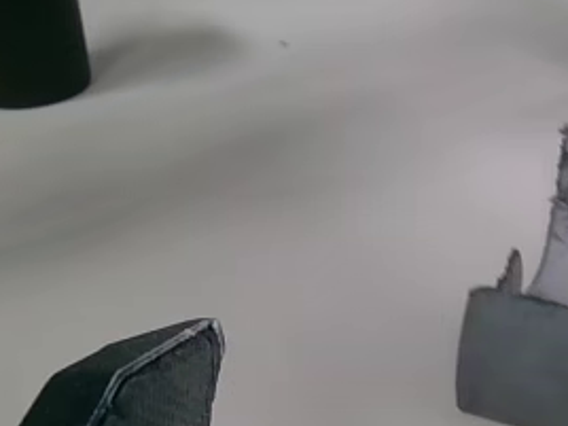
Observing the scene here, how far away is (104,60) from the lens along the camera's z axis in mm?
510

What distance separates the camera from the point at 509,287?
0.235 meters

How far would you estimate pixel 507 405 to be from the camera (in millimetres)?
218

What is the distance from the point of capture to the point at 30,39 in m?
0.436

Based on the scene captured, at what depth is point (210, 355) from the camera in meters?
0.101

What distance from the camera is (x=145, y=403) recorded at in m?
0.078

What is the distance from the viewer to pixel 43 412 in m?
0.073

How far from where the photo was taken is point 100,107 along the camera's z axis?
0.454 metres
